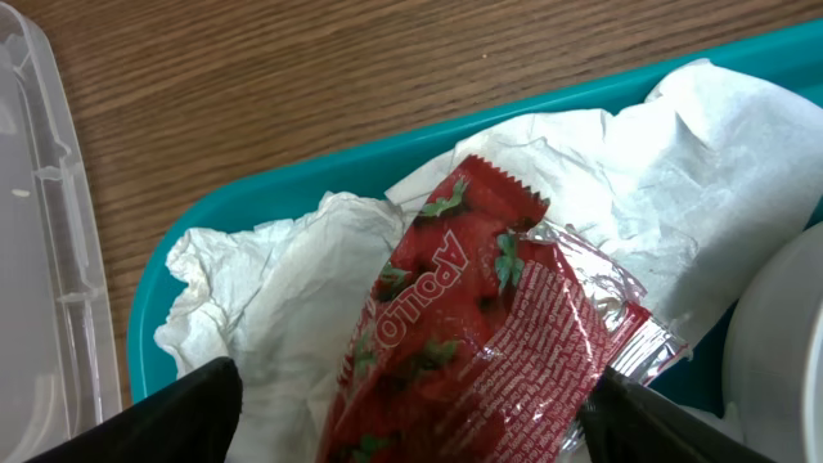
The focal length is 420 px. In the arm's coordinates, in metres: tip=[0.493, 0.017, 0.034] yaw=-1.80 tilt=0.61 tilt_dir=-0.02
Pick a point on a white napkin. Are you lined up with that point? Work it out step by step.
White napkin: pixel (682, 179)
Where the gripper would land if lowered straight down: (408, 380)
Offset right in the image ≈ 0.073 m
Offset up in the image ≈ 0.052 m
Image right, in the arm's axes = (cos(yaw), sin(yaw)) = (cos(-1.80), sin(-1.80)) = (-0.227, -0.974)
Image up, in the arm's axes = (-sin(yaw), cos(yaw)) = (0.974, -0.227)
Move = offset right * image right + offset up * image up = 0.073 * (-0.227, -0.974) + 0.052 * (0.974, -0.227) = (0.034, -0.083) m
Target = tip + move = (0.493, 0.017) + (0.034, -0.083) = (0.527, -0.066) m
Distance to move = sqrt(0.034^2 + (-0.083)^2) = 0.090 m
Lined up (within 0.02 m)? 0.090 >= 0.02, so no
